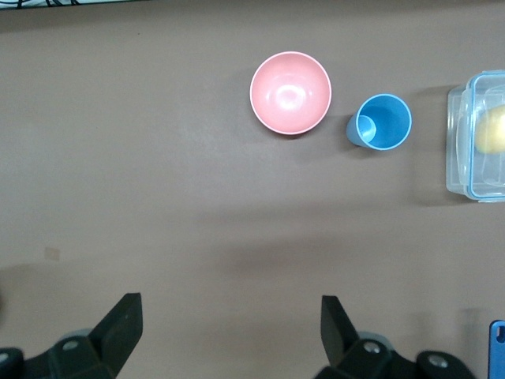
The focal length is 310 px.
- How much is the width of the bowl seen at (289,84)? [millimetres]
- About 136 millimetres.
